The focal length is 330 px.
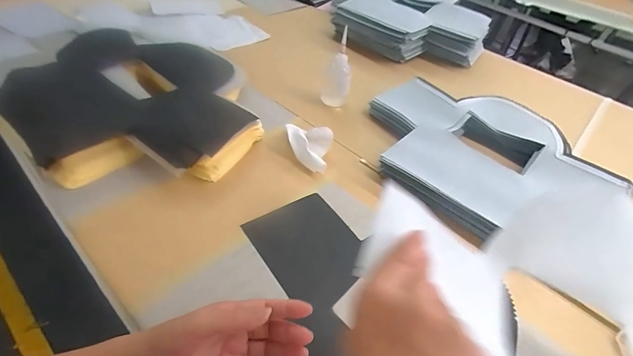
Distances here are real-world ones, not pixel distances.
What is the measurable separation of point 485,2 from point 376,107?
89.40 inches

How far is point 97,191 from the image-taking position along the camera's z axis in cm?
50.8

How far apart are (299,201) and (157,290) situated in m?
0.245

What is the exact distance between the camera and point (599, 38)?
68.19 inches

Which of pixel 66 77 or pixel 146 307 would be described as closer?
pixel 146 307

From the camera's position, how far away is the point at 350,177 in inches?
24.56

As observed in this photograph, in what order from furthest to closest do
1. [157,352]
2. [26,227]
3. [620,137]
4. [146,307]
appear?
[26,227] > [620,137] > [146,307] > [157,352]

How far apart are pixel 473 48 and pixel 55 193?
3.414 ft

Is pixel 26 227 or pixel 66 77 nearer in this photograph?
pixel 66 77

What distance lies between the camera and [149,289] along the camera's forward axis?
432 millimetres

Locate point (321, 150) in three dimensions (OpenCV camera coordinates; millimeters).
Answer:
(9, -54, 637)

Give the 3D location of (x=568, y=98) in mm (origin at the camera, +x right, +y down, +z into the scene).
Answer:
(707, -222, 912)

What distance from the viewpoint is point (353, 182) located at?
2.017 ft

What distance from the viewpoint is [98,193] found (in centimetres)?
50.6

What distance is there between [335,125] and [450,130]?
0.253 m

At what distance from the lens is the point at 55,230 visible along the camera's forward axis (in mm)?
1655

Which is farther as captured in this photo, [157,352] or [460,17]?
[460,17]

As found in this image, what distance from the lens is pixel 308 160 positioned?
605mm

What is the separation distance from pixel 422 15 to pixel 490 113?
0.479 m

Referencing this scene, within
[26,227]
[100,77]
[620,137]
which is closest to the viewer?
[100,77]

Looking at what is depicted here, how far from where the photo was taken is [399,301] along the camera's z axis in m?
0.177

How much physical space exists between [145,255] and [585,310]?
0.625m

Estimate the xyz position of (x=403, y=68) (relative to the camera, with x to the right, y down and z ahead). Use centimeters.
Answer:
(26.5, -33.5, 99.1)
